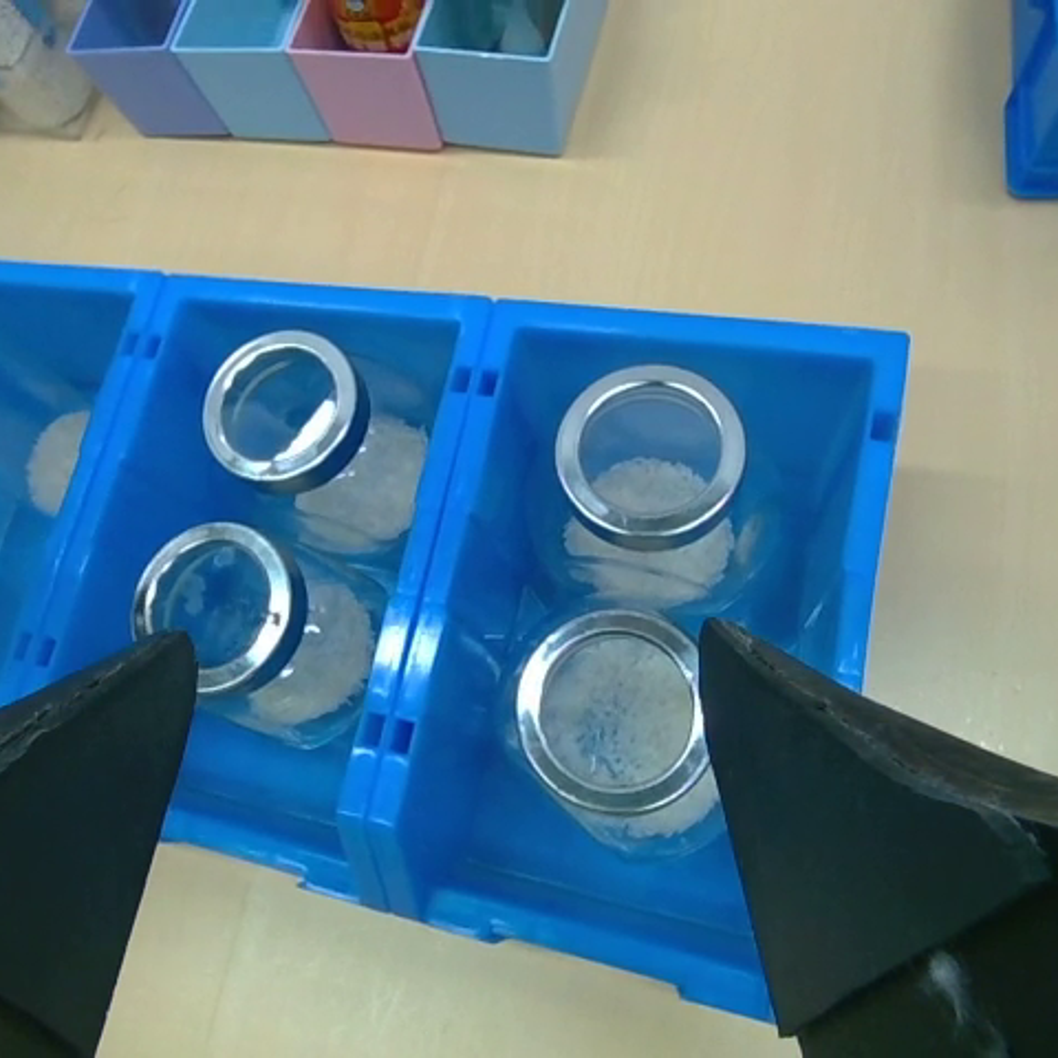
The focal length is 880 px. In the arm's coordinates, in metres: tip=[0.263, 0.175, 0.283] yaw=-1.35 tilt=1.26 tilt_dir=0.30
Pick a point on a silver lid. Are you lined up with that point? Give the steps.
Silver lid: at (285, 417)
Going straight down, the gripper lands at: (569, 758)
Gap right in the image: about -0.112 m
Gap up in the image: about 0.142 m
Image right, in the arm's axes = (cos(yaw), sin(yaw)) = (cos(-1.35), sin(-1.35)) = (0.219, -0.976)
Image up, in the arm's axes = (-sin(yaw), cos(yaw)) = (0.976, 0.219)
Move = gap right * image right + gap up * image up = -0.112 * (0.219, -0.976) + 0.142 * (0.976, 0.219) = (0.114, 0.140) m
Target = tip + move = (0.263, 0.175) + (0.114, 0.140) = (0.377, 0.315) m
Distance to move = sqrt(0.114^2 + 0.140^2) = 0.181 m
Lined up (within 0.02 m)? 0.181 >= 0.02, so no
